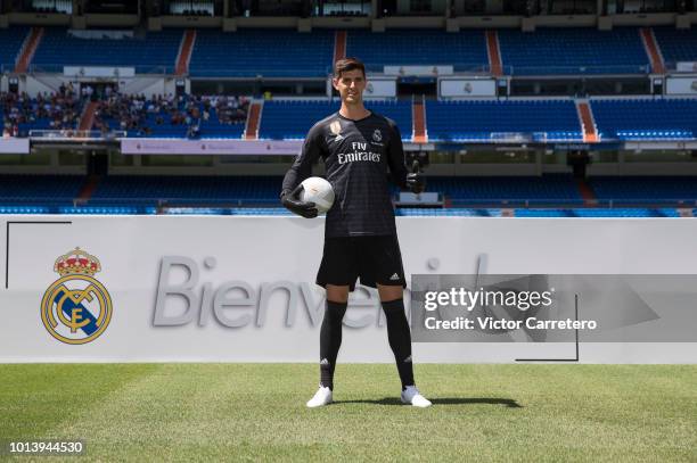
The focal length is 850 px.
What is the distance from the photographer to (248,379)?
19.4 ft

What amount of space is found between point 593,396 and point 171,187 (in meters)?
28.8

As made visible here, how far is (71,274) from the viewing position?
718cm

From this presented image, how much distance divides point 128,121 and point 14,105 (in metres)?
4.77

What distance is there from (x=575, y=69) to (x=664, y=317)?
95.6 feet

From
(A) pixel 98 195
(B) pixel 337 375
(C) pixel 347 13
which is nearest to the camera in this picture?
(B) pixel 337 375

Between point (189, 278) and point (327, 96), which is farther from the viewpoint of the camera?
point (327, 96)

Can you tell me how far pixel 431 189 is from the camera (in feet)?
105

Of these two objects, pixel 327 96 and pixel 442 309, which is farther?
pixel 327 96

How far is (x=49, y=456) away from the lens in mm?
3223

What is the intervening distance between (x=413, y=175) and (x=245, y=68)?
1237 inches

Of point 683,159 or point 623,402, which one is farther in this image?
point 683,159

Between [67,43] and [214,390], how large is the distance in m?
34.3

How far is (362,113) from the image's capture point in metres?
4.90

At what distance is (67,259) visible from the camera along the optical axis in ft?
23.6

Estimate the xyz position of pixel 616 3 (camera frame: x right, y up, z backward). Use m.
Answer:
(11.90, 10.11, -37.56)

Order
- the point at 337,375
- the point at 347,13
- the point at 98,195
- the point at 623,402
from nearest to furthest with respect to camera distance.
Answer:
the point at 623,402
the point at 337,375
the point at 98,195
the point at 347,13

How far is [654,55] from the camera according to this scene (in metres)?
35.1

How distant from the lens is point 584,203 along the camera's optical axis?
92.6ft

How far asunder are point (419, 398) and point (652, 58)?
110 ft

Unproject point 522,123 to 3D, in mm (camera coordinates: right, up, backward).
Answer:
(6591, 4106, -32125)

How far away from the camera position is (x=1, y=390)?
5.31m

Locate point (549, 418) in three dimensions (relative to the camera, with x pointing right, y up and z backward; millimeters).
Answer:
(972, -903, -4094)
